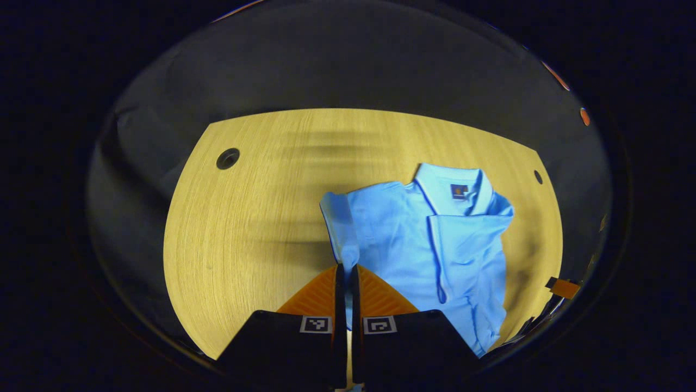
Operator: Of the spot at pixel <277, 292> and the spot at pixel <420, 172>, is the latter farther from the camera? True or false?
Robot: true
Operator: How far away does the spot at pixel <354, 158> sit from the point where this was shot? No need to be exact.
Robot: 12 inches
Operator: From the camera, how far is the spot at pixel <374, 233>? No need to be exact.
Robot: 9 inches
